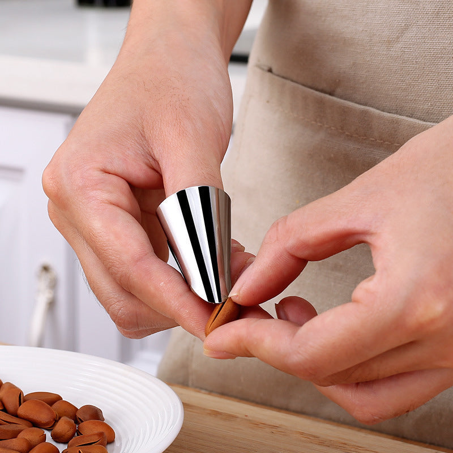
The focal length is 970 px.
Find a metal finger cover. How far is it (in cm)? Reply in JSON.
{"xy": [200, 239], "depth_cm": 36.6}
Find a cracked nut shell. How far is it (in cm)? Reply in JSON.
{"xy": [222, 315], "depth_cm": 36.0}
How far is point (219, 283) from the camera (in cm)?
36.7
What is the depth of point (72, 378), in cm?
41.1
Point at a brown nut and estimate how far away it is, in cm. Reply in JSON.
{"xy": [38, 413], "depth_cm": 38.8}
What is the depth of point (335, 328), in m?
0.315
